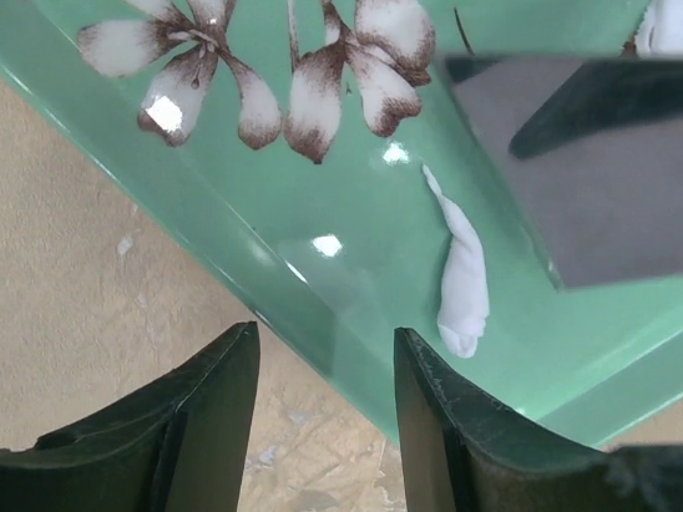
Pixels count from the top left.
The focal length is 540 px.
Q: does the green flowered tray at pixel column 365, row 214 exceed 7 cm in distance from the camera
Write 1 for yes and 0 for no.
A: 1
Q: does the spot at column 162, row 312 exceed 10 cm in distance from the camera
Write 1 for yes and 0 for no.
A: 1
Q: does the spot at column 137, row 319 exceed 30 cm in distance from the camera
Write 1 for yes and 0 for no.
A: 0
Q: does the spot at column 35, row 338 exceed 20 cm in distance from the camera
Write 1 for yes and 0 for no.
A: 0
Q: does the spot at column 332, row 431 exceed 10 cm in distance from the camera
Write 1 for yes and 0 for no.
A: 1
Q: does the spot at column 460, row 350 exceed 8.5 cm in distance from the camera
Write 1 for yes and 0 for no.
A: 1
